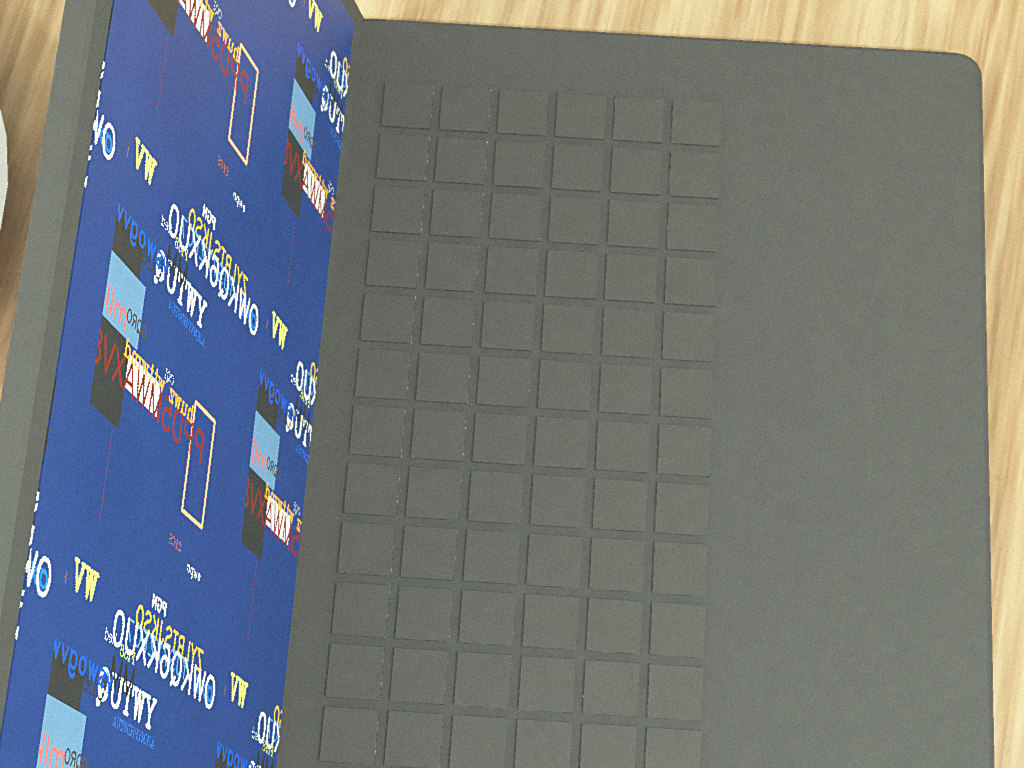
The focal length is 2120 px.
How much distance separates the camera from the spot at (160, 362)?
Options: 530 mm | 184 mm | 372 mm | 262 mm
530 mm
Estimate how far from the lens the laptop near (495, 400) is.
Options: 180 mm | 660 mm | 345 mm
660 mm
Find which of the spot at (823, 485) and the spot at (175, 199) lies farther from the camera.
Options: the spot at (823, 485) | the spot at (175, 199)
the spot at (823, 485)
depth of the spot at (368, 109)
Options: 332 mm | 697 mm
697 mm
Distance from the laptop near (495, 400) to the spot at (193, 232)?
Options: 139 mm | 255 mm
139 mm
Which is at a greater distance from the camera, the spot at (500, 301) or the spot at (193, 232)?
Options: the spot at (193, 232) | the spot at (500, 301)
the spot at (500, 301)
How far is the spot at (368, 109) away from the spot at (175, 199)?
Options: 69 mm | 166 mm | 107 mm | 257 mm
166 mm
